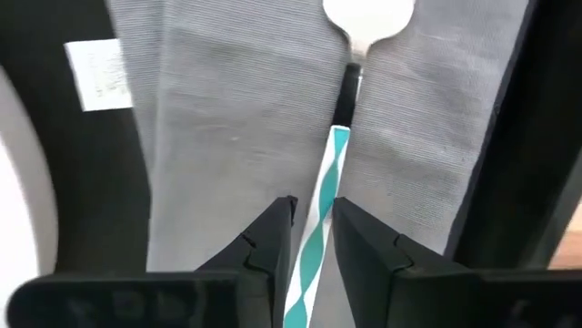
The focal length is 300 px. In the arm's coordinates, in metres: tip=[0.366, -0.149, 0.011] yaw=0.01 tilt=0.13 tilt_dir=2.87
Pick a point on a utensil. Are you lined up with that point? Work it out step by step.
Utensil: at (320, 205)
Spot straight below the gripper: (320, 203)
Offset right in the image: about 0.000 m
Offset up in the image: about 0.000 m
Image right, in the arm's axes = (cos(yaw), sin(yaw)) = (cos(0.01), sin(0.01)) = (1.000, 0.010)
Image up, in the arm's axes = (-sin(yaw), cos(yaw)) = (-0.010, 1.000)
Move = offset right * image right + offset up * image up = 0.000 * (1.000, 0.010) + 0.000 * (-0.010, 1.000) = (0.000, 0.000) m
Goal = tip + move = (0.366, -0.149) + (0.000, 0.000) = (0.366, -0.149) m
Distance to move = sqrt(0.000^2 + 0.000^2) = 0.000 m
Lined up (within 0.02 m)? 0.000 < 0.02, so yes
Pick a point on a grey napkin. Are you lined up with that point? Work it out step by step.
Grey napkin: at (228, 137)
Spot straight below the gripper: (320, 203)
Offset right in the image: about -0.038 m
Offset up in the image: about 0.025 m
Image right, in the arm's axes = (cos(yaw), sin(yaw)) = (cos(0.01), sin(0.01)) = (1.000, 0.010)
Image up, in the arm's axes = (-sin(yaw), cos(yaw)) = (-0.010, 1.000)
Move = offset right * image right + offset up * image up = -0.038 * (1.000, 0.010) + 0.025 * (-0.010, 1.000) = (-0.038, 0.025) m
Goal = tip + move = (0.366, -0.149) + (-0.038, 0.025) = (0.328, -0.124) m
Distance to move = sqrt((-0.038)^2 + 0.025^2) = 0.045 m
Lined up (within 0.02 m)? 0.045 >= 0.02, so no
